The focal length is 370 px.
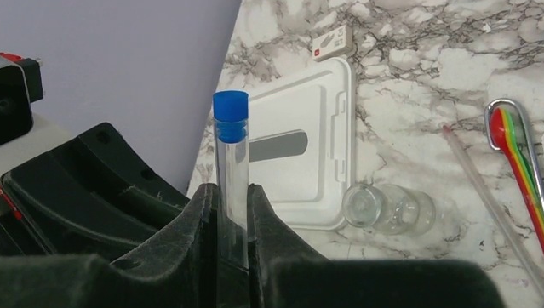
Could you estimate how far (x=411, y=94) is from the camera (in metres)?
0.398

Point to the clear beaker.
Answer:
(387, 208)

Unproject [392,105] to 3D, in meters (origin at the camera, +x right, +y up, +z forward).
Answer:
(0.131, 0.053, 0.413)

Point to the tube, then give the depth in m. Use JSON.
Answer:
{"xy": [231, 156], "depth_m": 0.134}

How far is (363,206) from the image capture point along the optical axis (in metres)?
0.314

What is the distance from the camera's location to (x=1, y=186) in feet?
0.527

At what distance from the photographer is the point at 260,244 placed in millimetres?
85

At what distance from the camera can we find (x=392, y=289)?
3.3 cm

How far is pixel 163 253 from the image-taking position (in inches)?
3.06

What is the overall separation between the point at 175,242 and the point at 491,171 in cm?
32.1

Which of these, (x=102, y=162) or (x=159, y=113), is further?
(x=159, y=113)

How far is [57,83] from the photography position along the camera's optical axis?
1.931ft

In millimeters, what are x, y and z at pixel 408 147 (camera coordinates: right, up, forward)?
(140, 7, 390)

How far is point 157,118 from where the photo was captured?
0.706 m

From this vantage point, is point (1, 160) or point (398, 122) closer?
point (1, 160)

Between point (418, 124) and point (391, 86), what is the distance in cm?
5.8

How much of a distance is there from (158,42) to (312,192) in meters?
0.421

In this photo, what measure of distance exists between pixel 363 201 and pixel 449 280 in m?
0.290

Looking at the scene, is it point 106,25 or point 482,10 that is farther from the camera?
point 106,25
